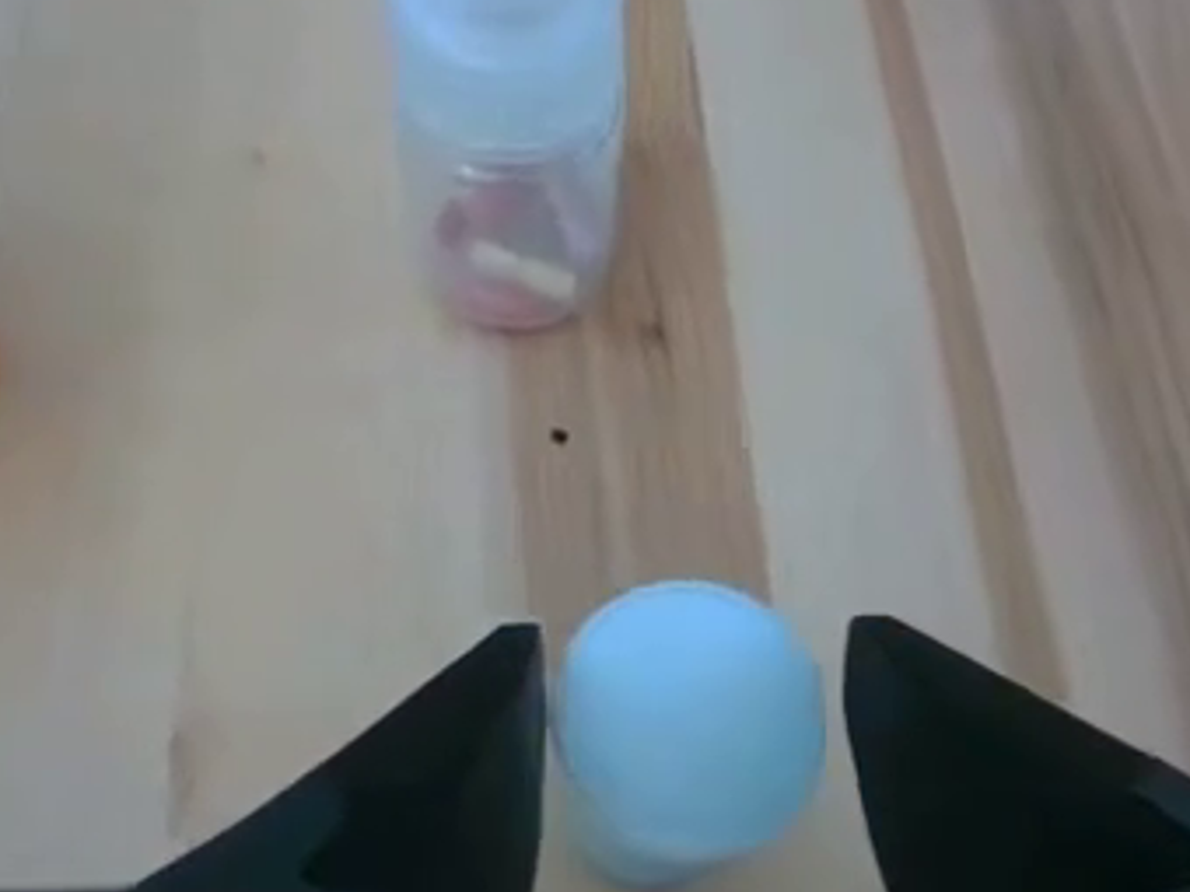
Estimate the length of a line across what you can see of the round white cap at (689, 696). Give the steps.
Real size: about 2.5 cm
Endpoints: (689, 582), (689, 858)
Size in the image = 858 - 582 = 276 px
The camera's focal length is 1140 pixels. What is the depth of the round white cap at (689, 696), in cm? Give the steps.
Distance from the camera = focal length * real size / size in the image = 1140 * 2.5 / 276 = 10.3 cm
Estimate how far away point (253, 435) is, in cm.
18.6
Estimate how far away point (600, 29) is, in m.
0.150
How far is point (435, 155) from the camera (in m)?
0.159
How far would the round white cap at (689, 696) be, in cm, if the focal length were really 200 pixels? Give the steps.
Distance from the camera = focal length * real size / size in the image = 200 * 2.5 / 276 = 1.8 cm
